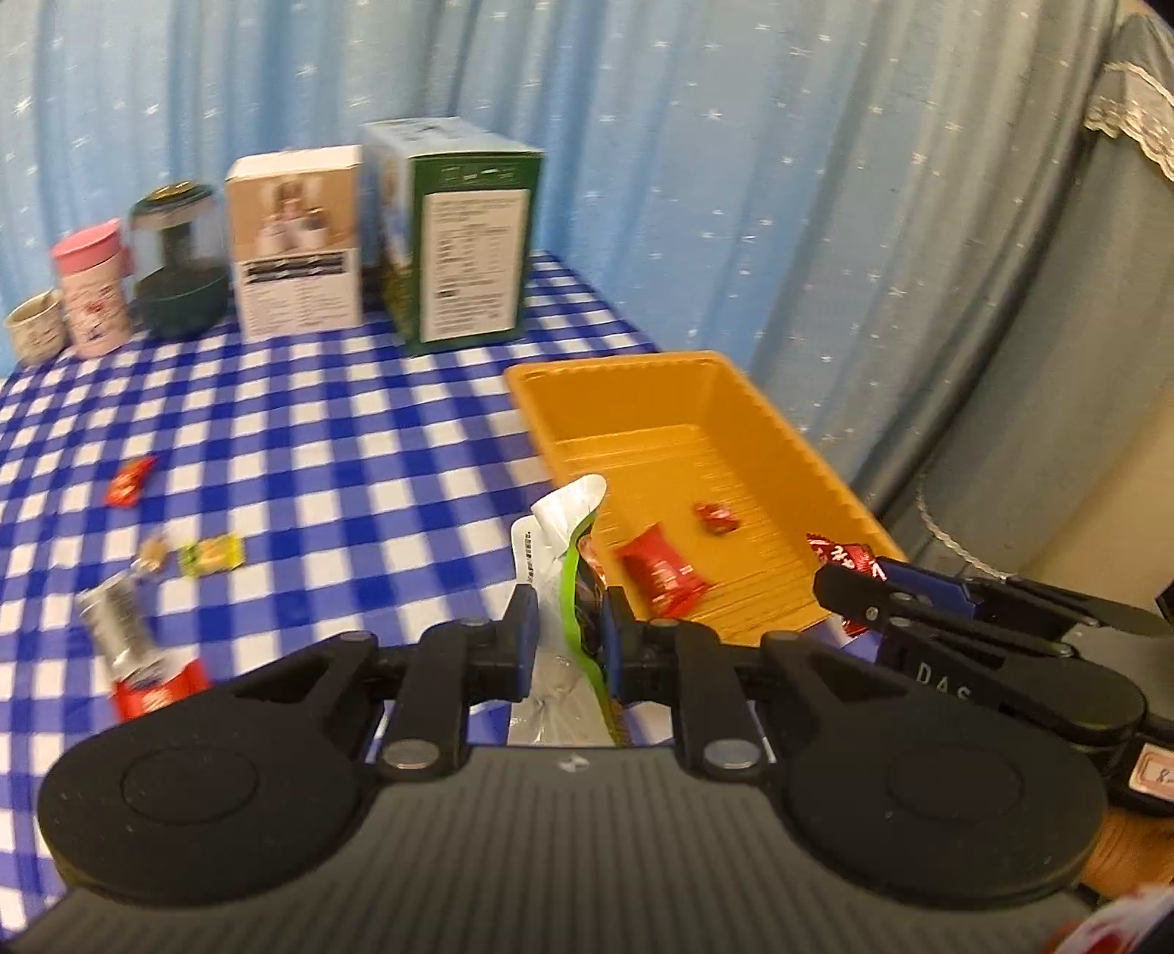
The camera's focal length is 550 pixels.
Farther one, the silver-red packet seen at (136, 657) or the dark green jar seen at (177, 265)? Tell me briefly. -> The dark green jar is further.
gripper aperture needed for the red packet seen at (665, 577)? Tell me briefly. -> Around 1.4in across.
Judging from the image, how far is the green-yellow candy seen at (213, 555) from the green box seen at (470, 250)? Tell me briefly. -> About 13.3in, straight-line.
Which lies at the greater depth: the white box seen at (298, 246) or the red packet seen at (665, 577)? Tell me briefly. -> the white box
Tell me which of the green box seen at (470, 250) and the green-yellow candy seen at (213, 555) is more distant from the lens. Tell me briefly. -> The green box is the farther one.
Please tell me how long the red packet seen at (665, 577) is. Tell me briefly. -> About 2.4in.
If you measured straight from the dark green jar seen at (177, 265) to the silver-red packet seen at (136, 657) with a ruler, what would you get? Tell me briefly. -> About 17.3in apart.
Please report the distance between the lens and the small red candy seen at (717, 516). Tell me briefly. -> Roughly 15.7in.
